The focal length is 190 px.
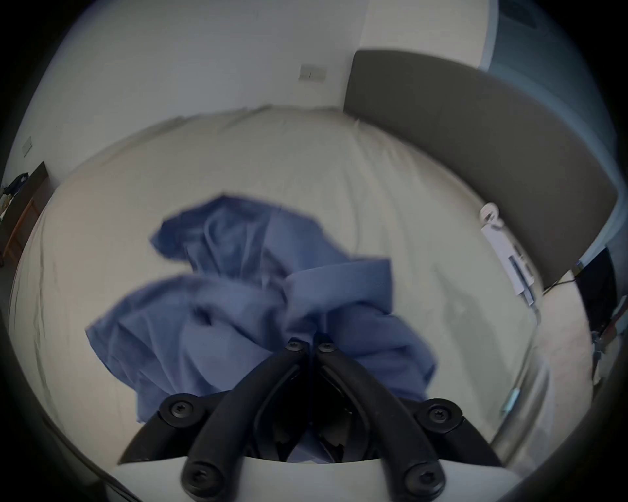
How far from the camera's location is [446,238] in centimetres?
31.5

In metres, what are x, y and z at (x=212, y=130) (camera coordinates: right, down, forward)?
(-0.388, -0.463, 0.538)

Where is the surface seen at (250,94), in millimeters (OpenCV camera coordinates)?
(-374, -922, 785)

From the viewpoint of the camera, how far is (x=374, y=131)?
0.75 m

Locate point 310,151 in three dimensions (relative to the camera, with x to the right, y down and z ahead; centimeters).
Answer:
(-1.1, -27.5, 46.0)

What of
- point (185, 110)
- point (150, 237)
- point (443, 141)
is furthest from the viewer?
point (185, 110)

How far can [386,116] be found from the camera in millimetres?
757

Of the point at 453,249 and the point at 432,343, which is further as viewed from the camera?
the point at 453,249

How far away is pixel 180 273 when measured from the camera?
0.19 metres

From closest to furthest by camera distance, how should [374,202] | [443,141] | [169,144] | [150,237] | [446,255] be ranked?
[150,237], [446,255], [374,202], [169,144], [443,141]

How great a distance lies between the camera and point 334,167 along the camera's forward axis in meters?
0.41

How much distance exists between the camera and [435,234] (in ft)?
1.04

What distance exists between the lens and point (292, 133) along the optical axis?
0.55 metres

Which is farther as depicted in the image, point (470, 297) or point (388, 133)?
point (388, 133)

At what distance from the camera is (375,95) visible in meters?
0.75

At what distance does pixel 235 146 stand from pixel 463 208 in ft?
2.22

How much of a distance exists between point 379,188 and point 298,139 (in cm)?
31.5

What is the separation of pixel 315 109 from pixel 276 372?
4.189ft

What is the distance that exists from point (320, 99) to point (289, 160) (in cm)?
98.0

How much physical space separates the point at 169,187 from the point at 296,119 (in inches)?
25.53

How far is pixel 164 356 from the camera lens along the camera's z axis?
0.12 m

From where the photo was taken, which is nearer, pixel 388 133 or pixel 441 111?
pixel 441 111

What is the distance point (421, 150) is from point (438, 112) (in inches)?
7.88
